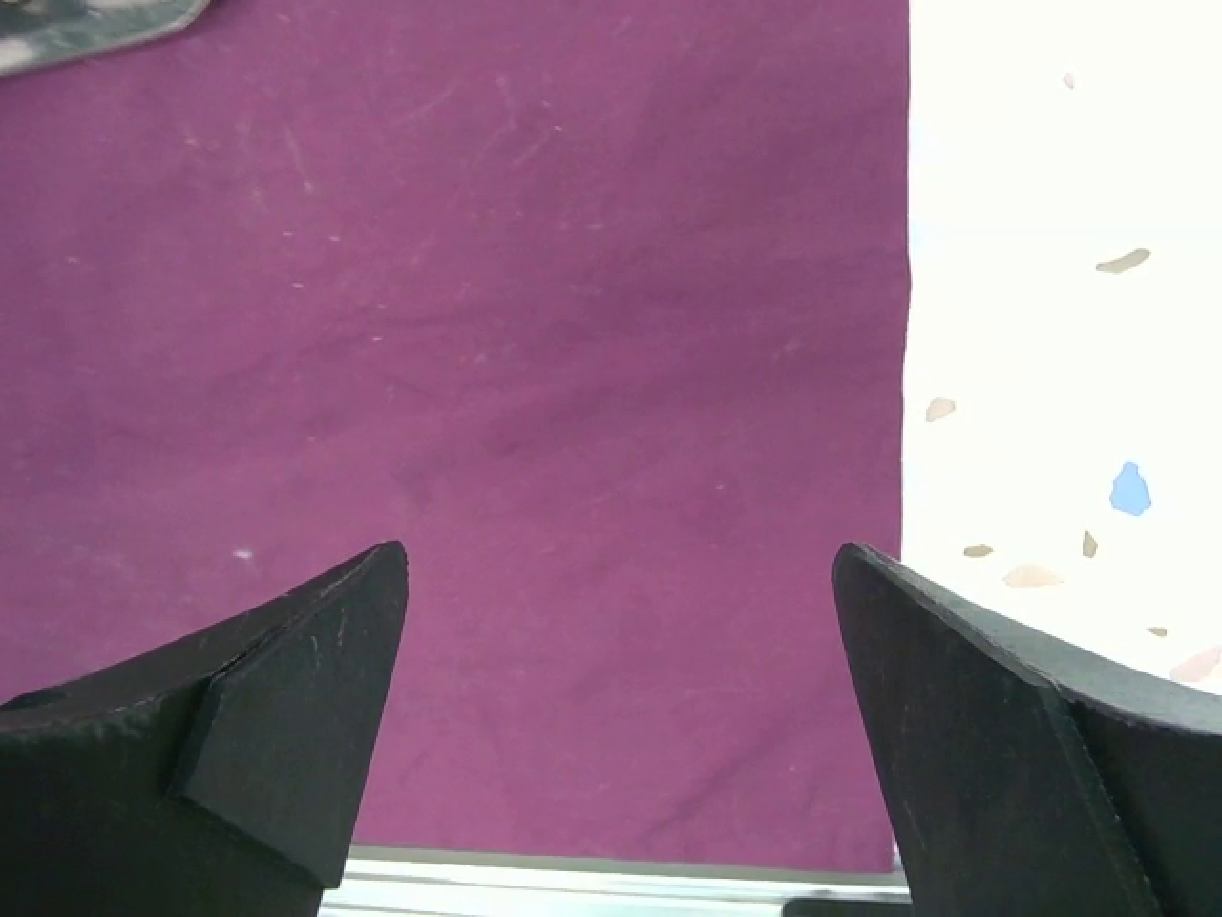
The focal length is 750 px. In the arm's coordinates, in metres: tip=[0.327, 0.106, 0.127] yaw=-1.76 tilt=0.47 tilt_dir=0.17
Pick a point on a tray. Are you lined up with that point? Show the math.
Tray: at (98, 29)
Where the gripper would land: (683, 377)
Gap right in the image: about -0.184 m
Gap up in the image: about 0.105 m
Image right, in the arm's axes = (cos(yaw), sin(yaw)) = (cos(-1.76), sin(-1.76)) = (-0.188, -0.982)
Image up, in the arm's axes = (-sin(yaw), cos(yaw)) = (0.982, -0.188)
Move = gap right * image right + gap up * image up = -0.184 * (-0.188, -0.982) + 0.105 * (0.982, -0.188) = (0.138, 0.161) m
Goal = tip + move = (0.327, 0.106) + (0.138, 0.161) = (0.465, 0.267) m
Length of the move = sqrt(0.138^2 + 0.161^2) = 0.212 m
Lined up (within 0.02 m)? 0.212 >= 0.02, so no
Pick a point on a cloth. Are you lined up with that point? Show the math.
Cloth: at (571, 285)
Where the gripper would land: (683, 377)
Gap right in the image: about -0.037 m
Gap up in the image: about 0.031 m
Image right, in the arm's axes = (cos(yaw), sin(yaw)) = (cos(-1.76), sin(-1.76)) = (-0.188, -0.982)
Image up, in the arm's axes = (-sin(yaw), cos(yaw)) = (0.982, -0.188)
Move = gap right * image right + gap up * image up = -0.037 * (-0.188, -0.982) + 0.031 * (0.982, -0.188) = (0.037, 0.031) m
Goal = tip + move = (0.327, 0.106) + (0.037, 0.031) = (0.364, 0.137) m
Length of the move = sqrt(0.037^2 + 0.031^2) = 0.048 m
Lined up (within 0.02 m)? 0.048 >= 0.02, so no
